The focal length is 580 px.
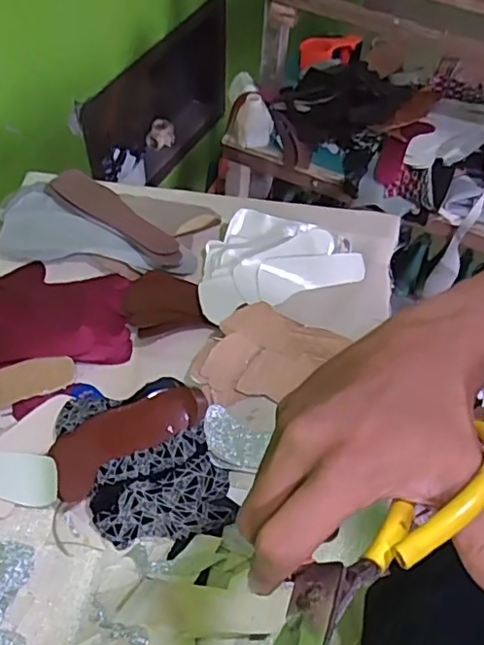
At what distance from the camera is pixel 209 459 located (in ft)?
2.285

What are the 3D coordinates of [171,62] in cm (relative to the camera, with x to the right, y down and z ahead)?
(-19.8, -72.8, 172.4)

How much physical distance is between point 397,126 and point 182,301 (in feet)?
2.066

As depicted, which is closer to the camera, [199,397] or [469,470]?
[469,470]

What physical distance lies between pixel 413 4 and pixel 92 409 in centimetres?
96.2

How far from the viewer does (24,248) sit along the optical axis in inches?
34.37

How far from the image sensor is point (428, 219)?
3.838 ft

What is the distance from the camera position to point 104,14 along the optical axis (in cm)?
135.7

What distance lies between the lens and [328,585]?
8.51 inches

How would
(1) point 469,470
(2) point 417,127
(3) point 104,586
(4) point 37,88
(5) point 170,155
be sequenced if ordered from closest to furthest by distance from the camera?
1. (1) point 469,470
2. (3) point 104,586
3. (2) point 417,127
4. (4) point 37,88
5. (5) point 170,155

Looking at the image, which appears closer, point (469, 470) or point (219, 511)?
point (469, 470)

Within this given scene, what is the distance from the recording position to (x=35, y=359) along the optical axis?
0.750m

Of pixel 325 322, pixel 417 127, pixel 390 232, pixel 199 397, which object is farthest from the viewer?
pixel 417 127

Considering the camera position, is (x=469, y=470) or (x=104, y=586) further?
(x=104, y=586)

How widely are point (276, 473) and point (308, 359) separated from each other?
1.743 feet

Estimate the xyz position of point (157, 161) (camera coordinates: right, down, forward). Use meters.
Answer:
(-0.248, -0.471, 1.780)

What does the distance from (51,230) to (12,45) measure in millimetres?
674

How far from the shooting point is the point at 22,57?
1.348 metres

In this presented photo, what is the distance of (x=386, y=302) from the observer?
0.886 meters

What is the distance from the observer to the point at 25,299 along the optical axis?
0.806 m

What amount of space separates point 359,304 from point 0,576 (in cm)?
58.5

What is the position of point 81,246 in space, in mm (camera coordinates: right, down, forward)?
(-235, -110, 870)

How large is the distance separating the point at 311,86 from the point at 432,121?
0.257 m
